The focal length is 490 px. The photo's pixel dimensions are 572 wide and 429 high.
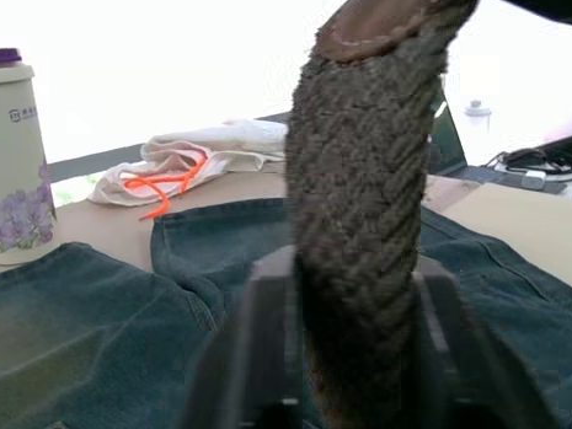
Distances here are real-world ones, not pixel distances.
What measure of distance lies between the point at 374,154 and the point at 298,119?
1.8 centimetres

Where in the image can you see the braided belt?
(365,183)

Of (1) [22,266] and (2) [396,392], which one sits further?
(1) [22,266]

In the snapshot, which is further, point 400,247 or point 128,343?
point 128,343

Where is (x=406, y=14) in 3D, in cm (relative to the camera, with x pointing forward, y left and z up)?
(7.6, -1.9, 3.1)

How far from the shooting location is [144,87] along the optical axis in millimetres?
831

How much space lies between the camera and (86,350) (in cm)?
29.9

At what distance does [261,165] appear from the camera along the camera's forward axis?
68.3 centimetres

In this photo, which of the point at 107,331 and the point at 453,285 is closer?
the point at 453,285

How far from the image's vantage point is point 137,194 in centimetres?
58.3

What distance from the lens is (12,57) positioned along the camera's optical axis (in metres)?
0.416

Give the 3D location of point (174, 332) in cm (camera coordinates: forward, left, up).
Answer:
(30.5, 7.0, -7.5)

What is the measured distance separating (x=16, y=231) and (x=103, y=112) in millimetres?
397

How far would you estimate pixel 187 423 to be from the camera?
6.1 cm

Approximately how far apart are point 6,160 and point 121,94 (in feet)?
1.354

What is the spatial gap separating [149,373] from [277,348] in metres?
0.238

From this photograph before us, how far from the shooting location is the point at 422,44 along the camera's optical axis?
0.074m

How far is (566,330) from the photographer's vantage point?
299 mm
